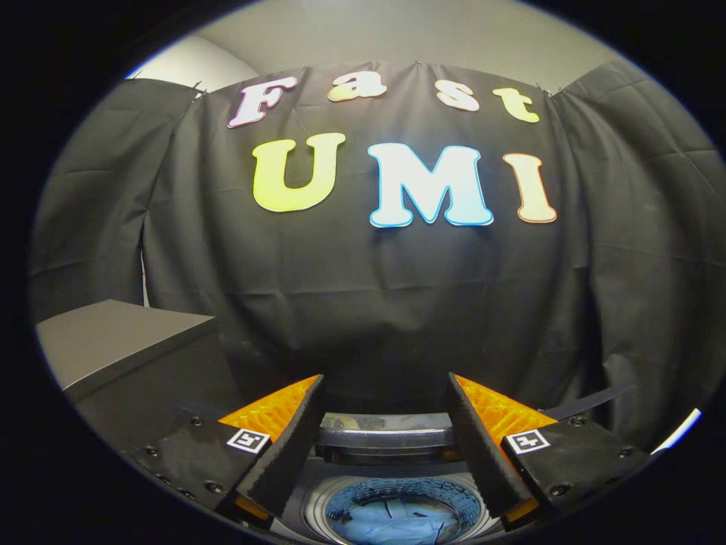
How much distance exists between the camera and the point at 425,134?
670mm

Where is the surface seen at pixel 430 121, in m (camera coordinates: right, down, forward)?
(0.208, -0.593, 0.669)

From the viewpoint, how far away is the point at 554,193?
620mm

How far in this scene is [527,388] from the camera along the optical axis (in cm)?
66.1

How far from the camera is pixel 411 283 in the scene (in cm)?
66.5

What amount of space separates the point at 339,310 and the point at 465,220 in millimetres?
464

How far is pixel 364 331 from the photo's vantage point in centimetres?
68.1

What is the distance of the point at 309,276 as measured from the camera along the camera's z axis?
2.355 ft

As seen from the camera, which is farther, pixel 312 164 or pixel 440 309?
pixel 312 164

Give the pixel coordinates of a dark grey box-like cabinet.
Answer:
(122, 341)

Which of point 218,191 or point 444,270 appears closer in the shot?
point 444,270

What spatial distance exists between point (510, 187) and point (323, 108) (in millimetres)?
748

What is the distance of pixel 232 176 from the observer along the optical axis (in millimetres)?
736

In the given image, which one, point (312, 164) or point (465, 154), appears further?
point (312, 164)

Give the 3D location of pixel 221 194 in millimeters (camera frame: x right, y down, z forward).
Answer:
(-506, -316, 729)

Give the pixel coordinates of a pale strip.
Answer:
[677,432]

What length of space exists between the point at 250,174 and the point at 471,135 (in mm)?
770

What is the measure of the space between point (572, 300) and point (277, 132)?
4.144 ft

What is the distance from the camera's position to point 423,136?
67.1 cm
